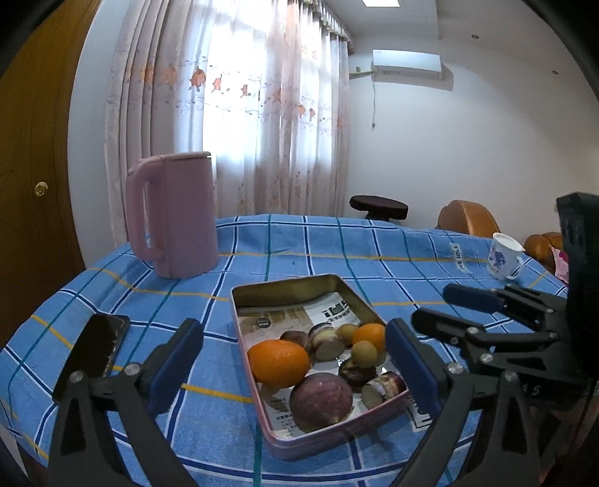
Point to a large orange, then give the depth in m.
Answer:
(279,362), 0.163 m

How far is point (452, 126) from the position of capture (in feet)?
5.73

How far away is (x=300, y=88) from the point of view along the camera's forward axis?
1.40m

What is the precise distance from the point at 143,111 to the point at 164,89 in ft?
0.49

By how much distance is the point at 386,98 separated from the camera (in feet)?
6.60

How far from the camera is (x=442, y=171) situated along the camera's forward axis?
200.7 centimetres

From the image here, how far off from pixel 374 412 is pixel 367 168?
2705 millimetres

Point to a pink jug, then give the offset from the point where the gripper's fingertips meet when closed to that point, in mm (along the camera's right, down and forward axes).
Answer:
(174, 217), offset (-193, -97, 204)

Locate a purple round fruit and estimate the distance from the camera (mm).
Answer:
[321, 397], 145 mm

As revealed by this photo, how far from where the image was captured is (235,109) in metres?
1.07

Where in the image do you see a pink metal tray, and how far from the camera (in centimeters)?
(292, 287), 30.8 centimeters

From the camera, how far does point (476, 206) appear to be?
1.24 meters

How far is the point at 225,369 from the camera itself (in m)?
0.21

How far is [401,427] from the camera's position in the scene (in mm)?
148

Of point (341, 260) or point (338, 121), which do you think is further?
point (338, 121)

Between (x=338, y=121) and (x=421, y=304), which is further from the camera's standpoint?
(x=338, y=121)

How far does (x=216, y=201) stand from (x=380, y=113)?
216.6 cm

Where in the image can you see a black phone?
(94, 354)

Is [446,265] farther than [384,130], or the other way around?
[384,130]

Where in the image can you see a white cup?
(504, 257)

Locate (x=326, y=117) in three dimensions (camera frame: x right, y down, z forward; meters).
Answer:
(0.321, -1.346, 1.906)

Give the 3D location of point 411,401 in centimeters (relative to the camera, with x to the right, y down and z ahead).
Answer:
(11.2, 13.8, 16.3)

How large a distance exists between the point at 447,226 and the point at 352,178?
132.4 centimetres
